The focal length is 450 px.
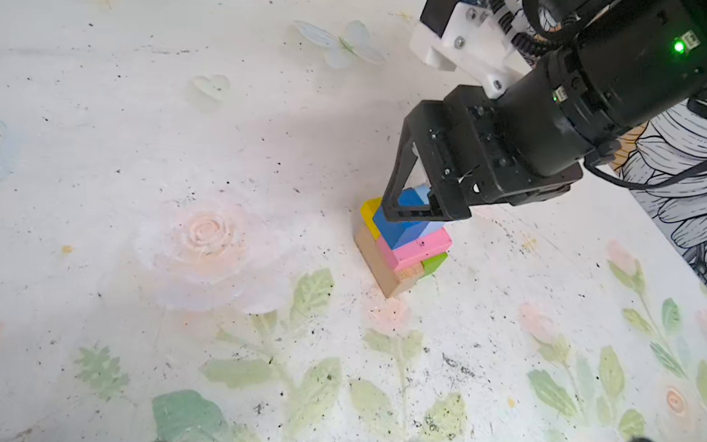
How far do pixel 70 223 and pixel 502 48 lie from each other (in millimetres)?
311

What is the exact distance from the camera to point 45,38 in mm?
420

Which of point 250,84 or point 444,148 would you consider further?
point 250,84

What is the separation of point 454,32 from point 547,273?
287mm

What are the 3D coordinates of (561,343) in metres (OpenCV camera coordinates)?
(0.203, 0.110, 0.424)

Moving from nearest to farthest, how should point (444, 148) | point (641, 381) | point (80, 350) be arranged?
point (444, 148), point (80, 350), point (641, 381)

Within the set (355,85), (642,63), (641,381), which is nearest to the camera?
(642,63)

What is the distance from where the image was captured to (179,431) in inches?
11.46

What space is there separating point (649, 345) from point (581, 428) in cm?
15.3

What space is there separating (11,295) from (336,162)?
261mm

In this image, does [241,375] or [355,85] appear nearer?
[241,375]

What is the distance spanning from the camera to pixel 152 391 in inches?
11.75

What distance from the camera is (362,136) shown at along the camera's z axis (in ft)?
1.601

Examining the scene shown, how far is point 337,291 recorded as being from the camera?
0.376m

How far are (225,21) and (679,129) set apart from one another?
2.058 ft

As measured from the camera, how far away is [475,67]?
11.18 inches

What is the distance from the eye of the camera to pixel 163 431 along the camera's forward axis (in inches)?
11.37

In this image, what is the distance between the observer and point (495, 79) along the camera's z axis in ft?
0.906

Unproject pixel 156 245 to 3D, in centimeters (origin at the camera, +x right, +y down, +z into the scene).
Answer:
(-14.0, 1.6, 35.0)

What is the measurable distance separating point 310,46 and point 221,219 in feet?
0.843

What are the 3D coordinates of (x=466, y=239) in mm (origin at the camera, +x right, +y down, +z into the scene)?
(117, 17, 456)

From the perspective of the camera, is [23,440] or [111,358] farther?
[111,358]

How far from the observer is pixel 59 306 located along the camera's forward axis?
0.309 meters
